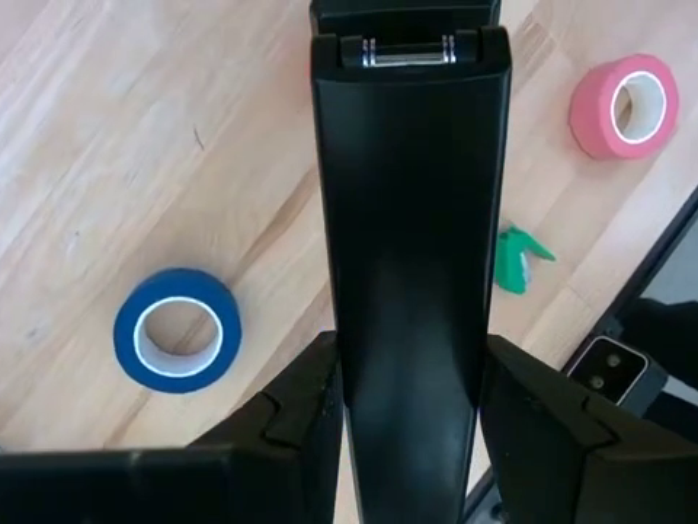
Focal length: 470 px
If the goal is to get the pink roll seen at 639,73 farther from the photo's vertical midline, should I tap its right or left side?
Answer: left
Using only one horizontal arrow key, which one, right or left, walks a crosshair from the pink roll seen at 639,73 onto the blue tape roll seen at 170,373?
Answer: left
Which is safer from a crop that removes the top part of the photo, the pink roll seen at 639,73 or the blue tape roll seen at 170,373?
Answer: the blue tape roll
